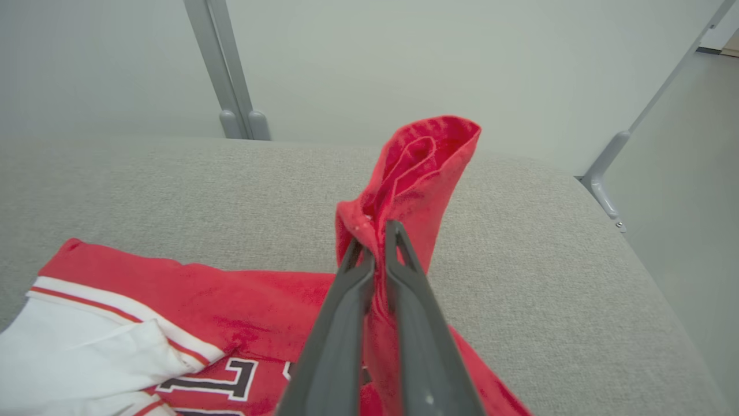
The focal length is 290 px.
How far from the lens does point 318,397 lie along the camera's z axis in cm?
5.2

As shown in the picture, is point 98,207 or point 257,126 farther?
point 257,126

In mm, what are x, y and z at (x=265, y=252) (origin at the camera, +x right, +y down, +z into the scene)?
(-93, 41, 255)

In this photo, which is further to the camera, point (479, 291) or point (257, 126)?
point (257, 126)

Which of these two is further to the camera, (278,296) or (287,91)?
(287,91)

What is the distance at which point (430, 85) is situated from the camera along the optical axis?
0.628 meters

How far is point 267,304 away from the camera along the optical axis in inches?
7.99

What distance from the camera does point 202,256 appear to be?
247 millimetres

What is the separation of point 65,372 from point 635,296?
461 millimetres

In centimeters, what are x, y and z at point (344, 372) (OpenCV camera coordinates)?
(-0.5, 3.3, 5.7)

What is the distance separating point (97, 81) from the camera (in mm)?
602

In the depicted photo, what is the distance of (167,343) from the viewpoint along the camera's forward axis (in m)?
0.182

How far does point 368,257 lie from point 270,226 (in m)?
0.213

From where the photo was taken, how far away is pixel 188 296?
0.205m

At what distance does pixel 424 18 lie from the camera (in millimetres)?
532

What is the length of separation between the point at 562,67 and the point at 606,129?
244 mm

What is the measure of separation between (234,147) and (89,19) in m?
0.473

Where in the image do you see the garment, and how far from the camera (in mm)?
(247,300), 203 mm
